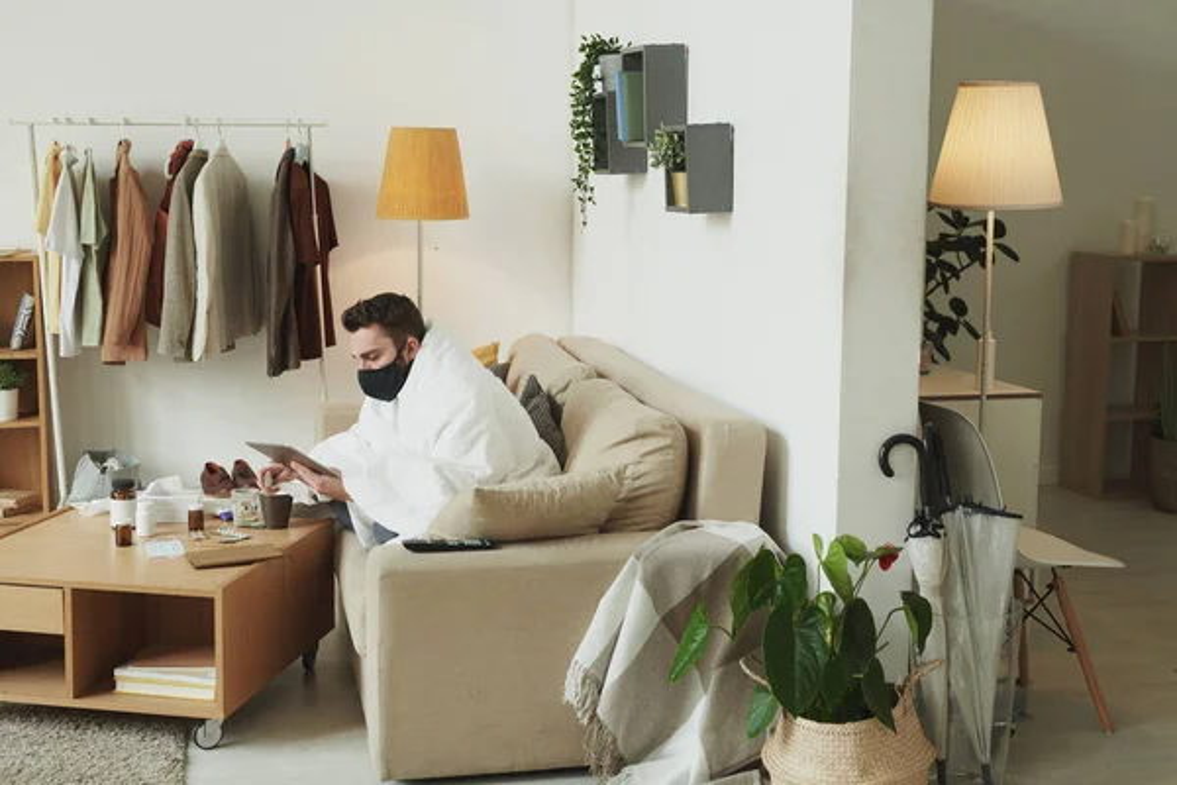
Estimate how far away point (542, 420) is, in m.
4.574
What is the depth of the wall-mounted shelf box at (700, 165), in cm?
415.6
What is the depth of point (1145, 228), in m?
6.750
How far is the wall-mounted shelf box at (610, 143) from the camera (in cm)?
528.1
